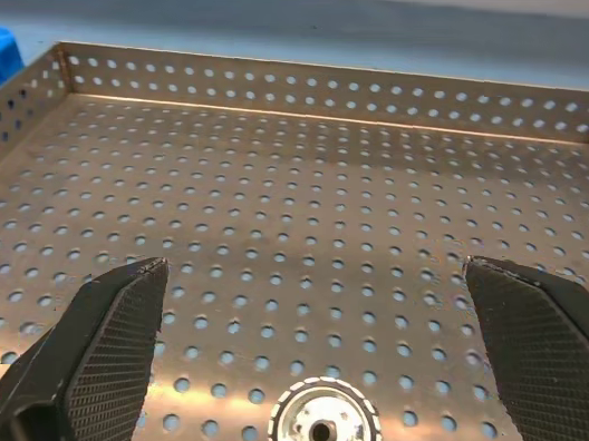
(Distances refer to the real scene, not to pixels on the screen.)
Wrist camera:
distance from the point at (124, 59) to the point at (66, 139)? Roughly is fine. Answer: 8 cm
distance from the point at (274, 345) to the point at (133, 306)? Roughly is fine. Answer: 15 cm
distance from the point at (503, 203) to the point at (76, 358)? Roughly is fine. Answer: 31 cm
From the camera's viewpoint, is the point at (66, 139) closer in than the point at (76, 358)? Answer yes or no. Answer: No
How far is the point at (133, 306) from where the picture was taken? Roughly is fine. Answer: 8 cm
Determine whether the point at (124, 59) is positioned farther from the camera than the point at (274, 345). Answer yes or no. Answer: Yes
